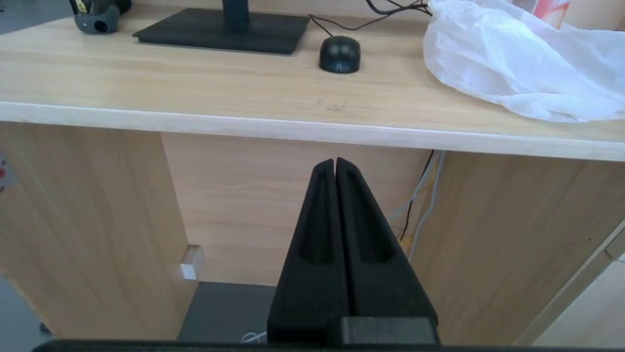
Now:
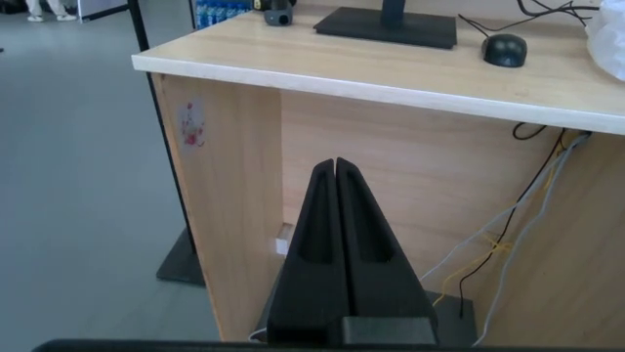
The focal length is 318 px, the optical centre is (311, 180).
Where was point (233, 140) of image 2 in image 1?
[75, 170]
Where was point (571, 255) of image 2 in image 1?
[456, 246]
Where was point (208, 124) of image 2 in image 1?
[16, 159]
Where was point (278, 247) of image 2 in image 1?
[185, 273]
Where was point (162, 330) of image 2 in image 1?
out of view
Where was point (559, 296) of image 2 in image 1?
[450, 286]
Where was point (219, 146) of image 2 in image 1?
[47, 181]
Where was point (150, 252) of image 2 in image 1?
hidden
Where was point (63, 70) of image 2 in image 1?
out of view
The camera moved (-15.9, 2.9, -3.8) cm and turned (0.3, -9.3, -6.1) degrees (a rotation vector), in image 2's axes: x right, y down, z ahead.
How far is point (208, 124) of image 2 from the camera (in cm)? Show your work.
Match in image 1: (16, 159)
Lens distortion: small
With the camera's turn undone = (16, 159) rotated by (-0.3, 9.3, 6.1) degrees = (103, 138)
Disparity in x = 103 - 208 = -105 px
Pixels from centre = 103 - 311 = -208 px
Depth = (focal length · move right - pixels from centre · move ahead) / disparity = (318 · (-15.9) - (-208) · (-3.8)) / (-105) = (-5056.2 - 790.4) / (-105) = -5846.6 / (-105) = 55.7 cm
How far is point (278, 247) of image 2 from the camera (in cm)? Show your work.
Match in image 1: (185, 273)
Lens distortion: small
With the camera's turn undone = (185, 273) rotated by (-0.3, 9.3, 6.1) degrees = (233, 259)
Disparity in x = 233 - 278 = -45 px
Pixels from centre = 233 - 311 = -78 px
Depth = (focal length · move right - pixels from centre · move ahead) / disparity = (318 · (-15.9) - (-78) · (-3.8)) / (-45) = (-5056.2 - 296.4) / (-45) = -5352.6 / (-45) = 118.9 cm
